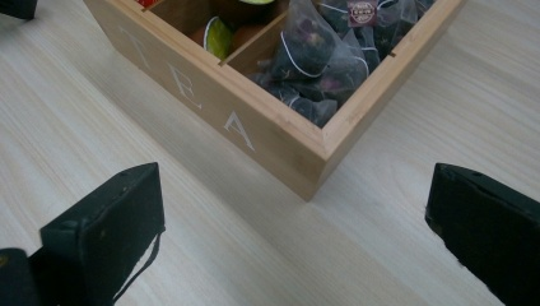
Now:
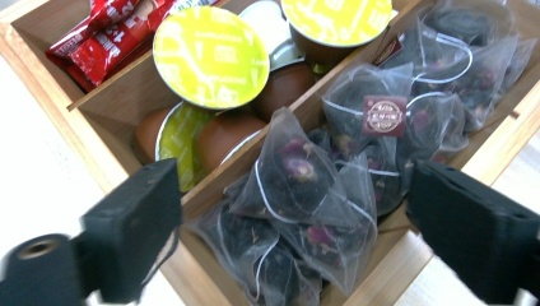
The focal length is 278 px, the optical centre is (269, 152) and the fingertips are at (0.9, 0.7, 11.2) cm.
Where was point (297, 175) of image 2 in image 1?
[311, 40]
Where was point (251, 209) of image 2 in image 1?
[278, 76]
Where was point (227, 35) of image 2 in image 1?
out of view
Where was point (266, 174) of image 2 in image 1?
[289, 41]
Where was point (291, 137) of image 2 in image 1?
[303, 15]
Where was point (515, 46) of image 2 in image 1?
out of view
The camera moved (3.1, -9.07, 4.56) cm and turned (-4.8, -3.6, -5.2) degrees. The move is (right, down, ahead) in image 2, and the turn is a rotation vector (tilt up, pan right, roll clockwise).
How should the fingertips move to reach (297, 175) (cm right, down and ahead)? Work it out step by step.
Same point in image 1: (311, 40)
Lens distortion: small
Without the rotation = (311, 40) rotated by (4.8, 3.6, 5.2) degrees = (343, 16)
Parallax in y = 16 − 175 = -159 px
Pixels from centre = 16 − 152 = -136 px
Depth = (focal length × move down − pixels from centre × move ahead) / parallax = (278 × (-9.07) − (-136) × 4.56) / (-159) = (-2521.46 − (-620.16)) / (-159) = -1901.3 / (-159) = 12.0 cm
Right of the camera = (x − centre x) × depth / focal length = (297 − 269) × 12.0 / 278 = 1.2 cm
Down from the camera = (y − centre y) × depth / focal length = (175 − 152) × 12.0 / 278 = 1.0 cm
Offset = (right, down, depth) − fingertips = (1.2, 1.0, 12.0) − (0.9, 0.7, 11.2) = (0.3, 0.3, 0.8) cm
Is that point where the fingertips would close? maybe
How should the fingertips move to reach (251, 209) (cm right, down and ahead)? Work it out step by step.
Same point in image 1: (278, 76)
Lens distortion: small
Without the rotation = (278, 76) rotated by (4.8, 3.6, 5.2) degrees = (304, 52)
Parallax in y = 52 − 209 = -157 px
Pixels from centre = 52 − 152 = -100 px
Depth = (focal length × move down − pixels from centre × move ahead) / parallax = (278 × (-9.07) − (-100) × 4.56) / (-157) = (-2521.46 − (-456)) / (-157) = -2065.46 / (-157) = 13.2 cm
Right of the camera = (x − centre x) × depth / focal length = (251 − 269) × 13.2 / 278 = -0.9 cm
Down from the camera = (y − centre y) × depth / focal length = (209 − 152) × 13.2 / 278 = 2.7 cm
Offset = (right, down, depth) − fingertips = (-0.9, 2.7, 13.2) − (0.9, 0.7, 11.2) = (-1.8, 2.0, 2.0) cm
Is that point where the fingertips would close? no
